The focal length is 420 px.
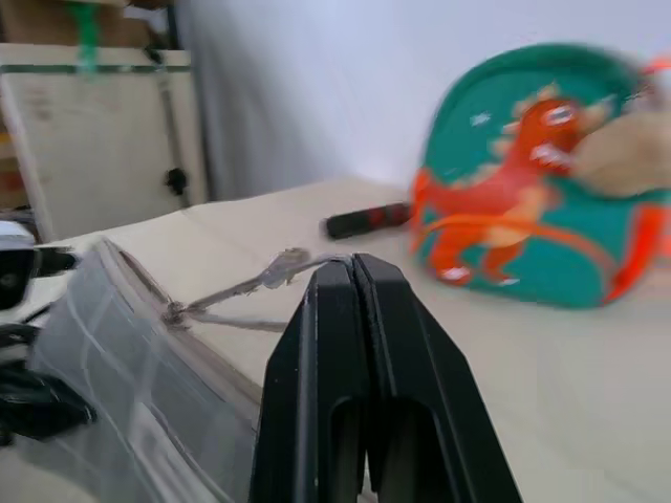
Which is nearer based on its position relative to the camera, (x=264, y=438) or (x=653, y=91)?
(x=264, y=438)

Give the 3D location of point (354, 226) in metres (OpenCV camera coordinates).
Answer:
(0.036, -0.035, 0.601)

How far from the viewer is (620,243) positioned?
405mm

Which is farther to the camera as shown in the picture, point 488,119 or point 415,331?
point 488,119

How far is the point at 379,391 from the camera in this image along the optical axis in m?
0.06

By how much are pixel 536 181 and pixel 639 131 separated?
0.324ft

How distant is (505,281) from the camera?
445 millimetres

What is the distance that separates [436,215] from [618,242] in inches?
7.25

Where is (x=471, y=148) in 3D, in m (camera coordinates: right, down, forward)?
(0.161, -0.117, 0.470)

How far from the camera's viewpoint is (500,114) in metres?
0.45

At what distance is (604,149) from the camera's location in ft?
1.24

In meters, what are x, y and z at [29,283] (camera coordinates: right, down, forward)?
(-0.160, 0.017, 0.218)

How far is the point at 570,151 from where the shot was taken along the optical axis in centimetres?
41.6

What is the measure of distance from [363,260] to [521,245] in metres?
0.40

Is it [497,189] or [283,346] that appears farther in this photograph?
[497,189]

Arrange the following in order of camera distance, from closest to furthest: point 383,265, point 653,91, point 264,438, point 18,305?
1. point 264,438
2. point 383,265
3. point 18,305
4. point 653,91

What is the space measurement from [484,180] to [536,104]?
95 mm

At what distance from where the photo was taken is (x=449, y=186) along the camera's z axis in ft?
1.59

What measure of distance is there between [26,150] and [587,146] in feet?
3.87

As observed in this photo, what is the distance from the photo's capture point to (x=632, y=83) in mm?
391

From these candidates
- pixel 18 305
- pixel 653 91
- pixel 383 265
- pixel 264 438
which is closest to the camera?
pixel 264 438

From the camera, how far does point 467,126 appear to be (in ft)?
1.54

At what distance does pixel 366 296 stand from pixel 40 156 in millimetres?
1237
